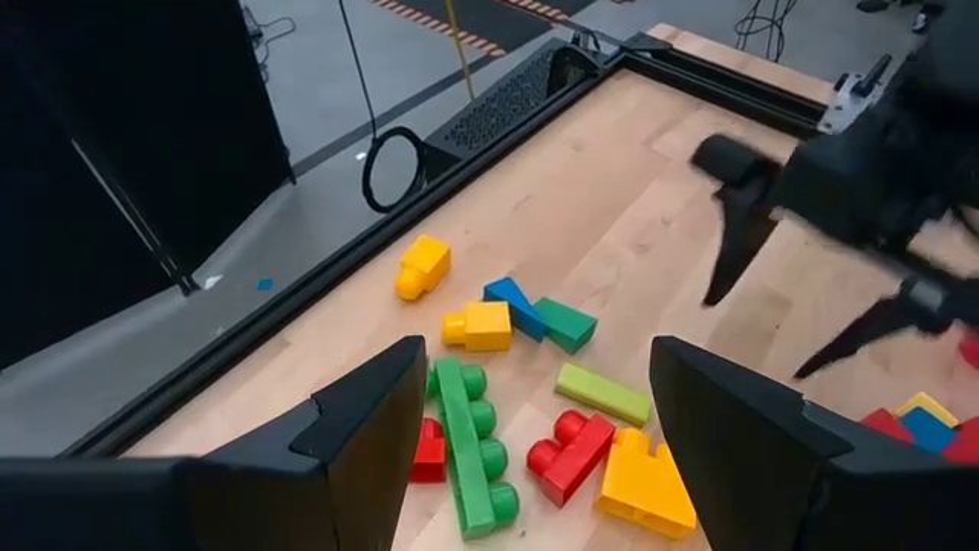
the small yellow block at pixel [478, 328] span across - 6 centimeters
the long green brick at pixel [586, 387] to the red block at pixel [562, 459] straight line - 7 centimeters
